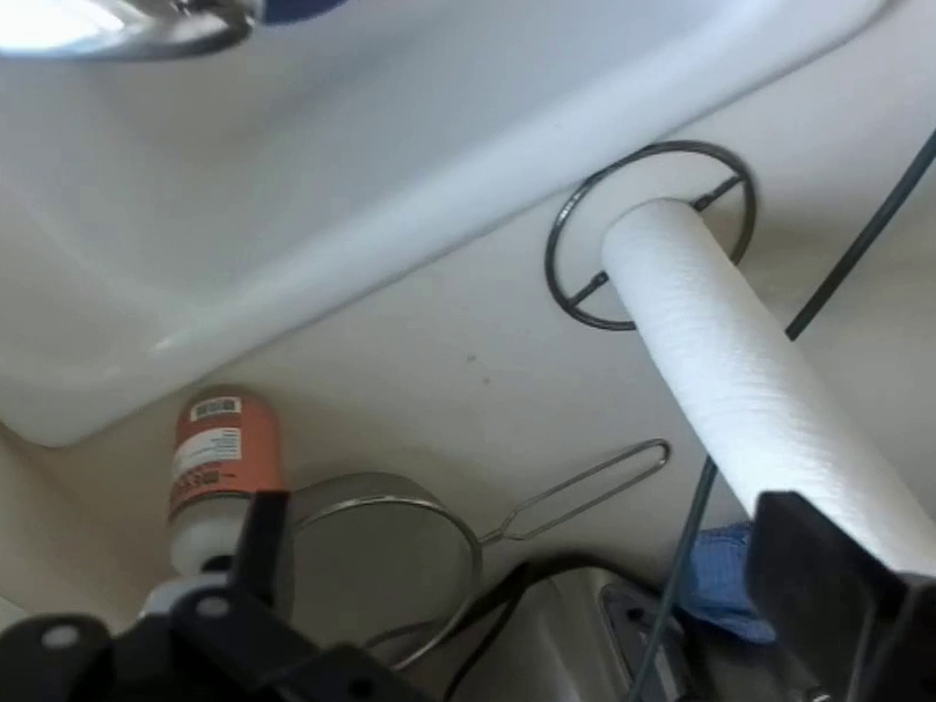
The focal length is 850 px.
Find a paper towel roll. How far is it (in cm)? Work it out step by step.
Pixel: (767, 418)
Endpoints: (722, 469), (825, 389)
Span in the image = √((825 - 722)² + (469 - 389)²) = 130 px
Real span ≈ 5.7 cm
Depth = focal length × real span / span in the image = 850 × 5.7 / 130 = 37.3 cm
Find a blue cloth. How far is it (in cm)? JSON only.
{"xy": [715, 594], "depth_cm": 70.9}
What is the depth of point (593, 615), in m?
0.66
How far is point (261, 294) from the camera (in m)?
0.49
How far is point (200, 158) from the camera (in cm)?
49.8
